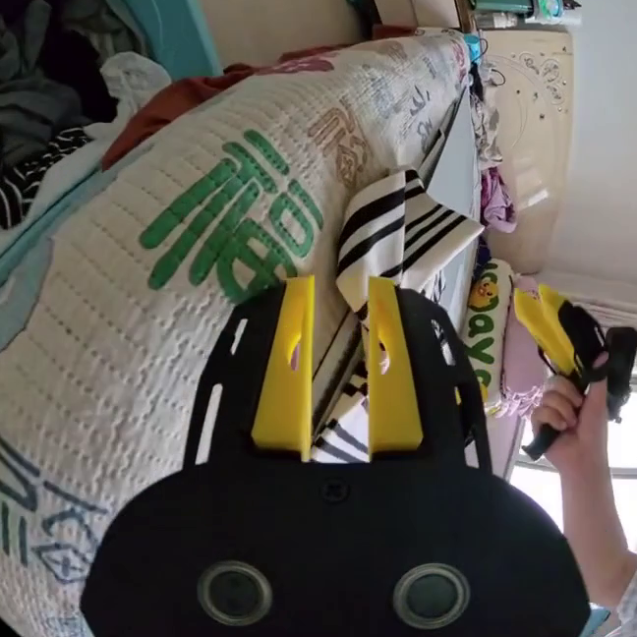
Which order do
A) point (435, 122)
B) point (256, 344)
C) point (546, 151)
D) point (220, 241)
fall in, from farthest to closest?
point (546, 151), point (435, 122), point (220, 241), point (256, 344)

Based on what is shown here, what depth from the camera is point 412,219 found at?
0.27 m

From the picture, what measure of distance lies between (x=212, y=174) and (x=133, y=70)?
38.5 centimetres

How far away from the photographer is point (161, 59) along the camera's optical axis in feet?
0.79

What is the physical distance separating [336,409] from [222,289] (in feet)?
0.41

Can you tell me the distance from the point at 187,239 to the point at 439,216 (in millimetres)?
251

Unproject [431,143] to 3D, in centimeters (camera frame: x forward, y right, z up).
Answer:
(37.6, 18.8, 29.2)

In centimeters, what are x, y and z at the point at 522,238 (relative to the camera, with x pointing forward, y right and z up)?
(180.3, 167.6, 60.8)

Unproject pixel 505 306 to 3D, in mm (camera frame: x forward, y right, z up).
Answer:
(1415, 1117, 41)

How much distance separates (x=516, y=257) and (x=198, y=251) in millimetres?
2627

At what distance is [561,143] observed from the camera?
1.08 meters

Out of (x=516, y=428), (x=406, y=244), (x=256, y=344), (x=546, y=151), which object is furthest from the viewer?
(x=516, y=428)

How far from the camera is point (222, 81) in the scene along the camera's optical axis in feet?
0.76

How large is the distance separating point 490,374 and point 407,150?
136.9 centimetres

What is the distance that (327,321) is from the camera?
0.20 metres

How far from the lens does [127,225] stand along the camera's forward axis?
0.318ft

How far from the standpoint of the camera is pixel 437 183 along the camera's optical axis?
39.3 centimetres

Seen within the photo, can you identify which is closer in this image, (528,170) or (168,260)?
(168,260)

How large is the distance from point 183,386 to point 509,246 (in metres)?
2.52

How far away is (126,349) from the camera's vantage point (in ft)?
0.31

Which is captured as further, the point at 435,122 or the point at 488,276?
the point at 488,276

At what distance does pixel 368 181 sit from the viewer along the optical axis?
0.739 ft
